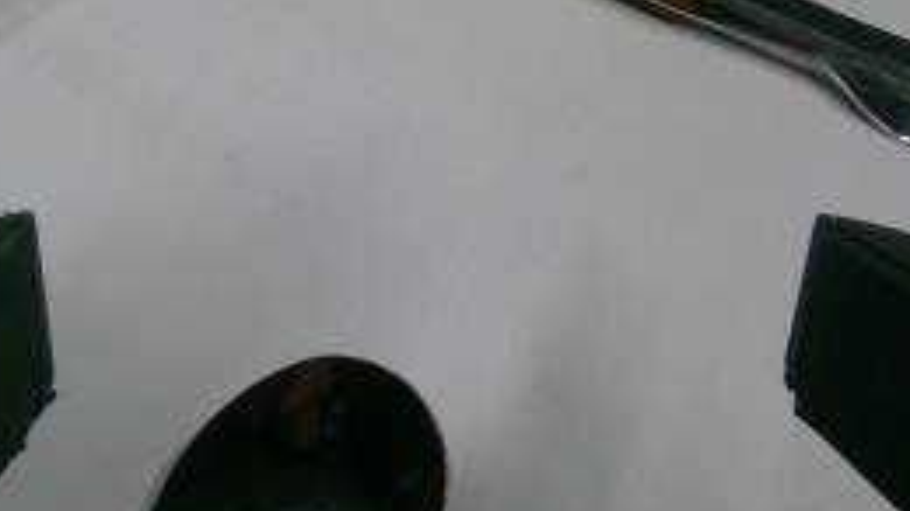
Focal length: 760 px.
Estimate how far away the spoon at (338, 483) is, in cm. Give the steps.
True span ~ 4.1 cm
Edge pixels: (162, 483), (442, 483)
Span in pixels = 442 - 162 = 280 px
Depth = focal length * true span / span in pixels = 760 * 4.1 / 280 = 11.1 cm
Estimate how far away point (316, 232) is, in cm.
15.6
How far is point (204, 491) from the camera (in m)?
0.112
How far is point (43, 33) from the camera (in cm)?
18.3
